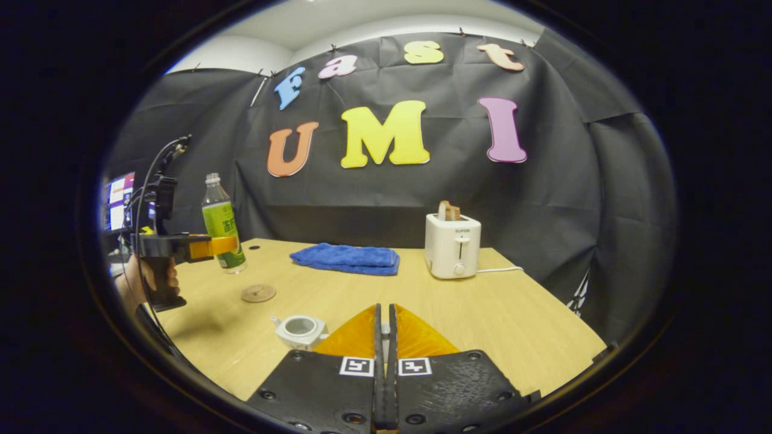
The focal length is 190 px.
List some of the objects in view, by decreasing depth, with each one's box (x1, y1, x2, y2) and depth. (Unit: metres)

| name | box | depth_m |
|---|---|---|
| orange letter | [267, 122, 319, 177] | 0.806 |
| yellow letter | [341, 101, 430, 168] | 0.643 |
| blue towel | [290, 243, 400, 275] | 0.553 |
| purple letter | [478, 98, 527, 163] | 0.520 |
| white toaster | [425, 214, 481, 279] | 0.443 |
| round wooden coaster | [241, 285, 276, 303] | 0.352 |
| white teapot | [271, 315, 329, 351] | 0.207 |

